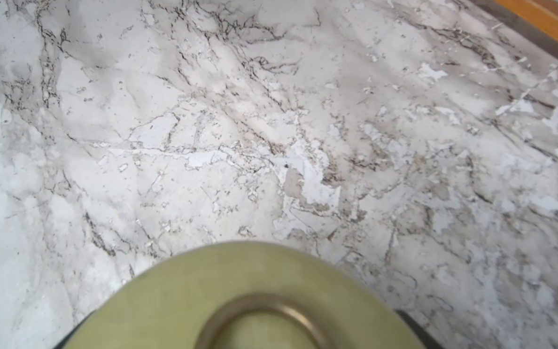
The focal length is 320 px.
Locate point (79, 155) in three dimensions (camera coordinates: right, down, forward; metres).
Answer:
(-0.120, -0.011, 0.176)

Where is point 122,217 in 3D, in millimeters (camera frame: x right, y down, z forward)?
(-85, 21, 162)

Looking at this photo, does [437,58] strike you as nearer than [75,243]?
No

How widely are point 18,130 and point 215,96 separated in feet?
0.428

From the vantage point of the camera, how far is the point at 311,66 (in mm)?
198

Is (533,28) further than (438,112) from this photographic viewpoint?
Yes

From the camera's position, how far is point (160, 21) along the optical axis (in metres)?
0.217

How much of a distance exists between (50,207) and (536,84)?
10.91 inches

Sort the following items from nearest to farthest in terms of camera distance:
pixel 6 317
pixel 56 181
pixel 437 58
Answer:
pixel 6 317 < pixel 56 181 < pixel 437 58

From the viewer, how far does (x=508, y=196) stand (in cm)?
16.6

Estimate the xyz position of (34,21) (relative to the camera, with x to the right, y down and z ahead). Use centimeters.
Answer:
(-19.5, -11.3, 22.1)

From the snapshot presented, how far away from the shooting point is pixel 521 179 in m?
0.169

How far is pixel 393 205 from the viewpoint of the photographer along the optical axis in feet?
0.539

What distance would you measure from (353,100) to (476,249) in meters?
0.090

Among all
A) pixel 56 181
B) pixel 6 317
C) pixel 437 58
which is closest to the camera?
pixel 6 317

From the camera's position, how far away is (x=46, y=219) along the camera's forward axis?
16.1 cm

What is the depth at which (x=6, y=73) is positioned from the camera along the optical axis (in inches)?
7.91

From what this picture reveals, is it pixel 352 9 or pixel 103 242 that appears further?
pixel 352 9

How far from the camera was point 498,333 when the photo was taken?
0.144m

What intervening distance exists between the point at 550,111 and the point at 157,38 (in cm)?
23.6

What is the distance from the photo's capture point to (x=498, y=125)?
0.593 ft

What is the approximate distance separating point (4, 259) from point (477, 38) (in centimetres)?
29.5

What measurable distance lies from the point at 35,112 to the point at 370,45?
0.728 ft
